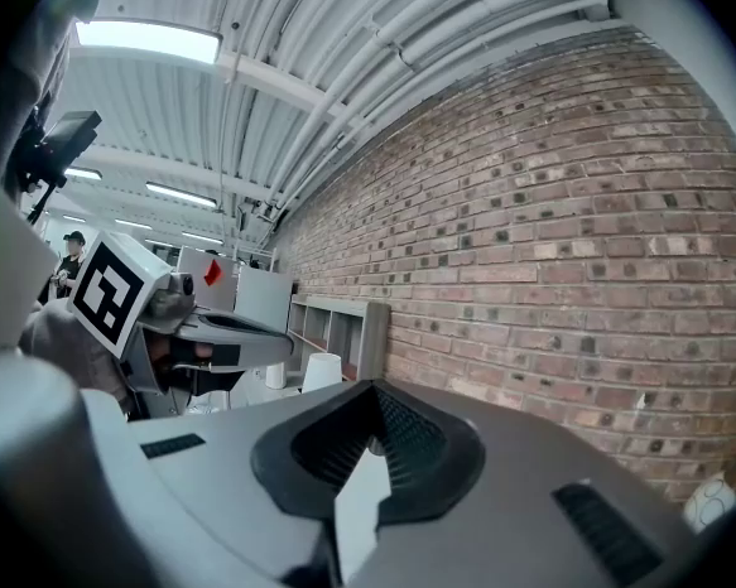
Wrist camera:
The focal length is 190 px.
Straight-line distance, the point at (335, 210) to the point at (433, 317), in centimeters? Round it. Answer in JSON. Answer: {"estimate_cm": 117}
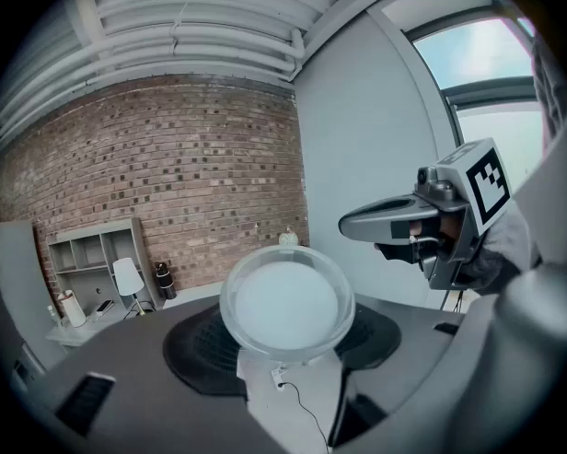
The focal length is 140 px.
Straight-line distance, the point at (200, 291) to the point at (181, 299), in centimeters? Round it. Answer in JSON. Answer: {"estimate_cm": 14}
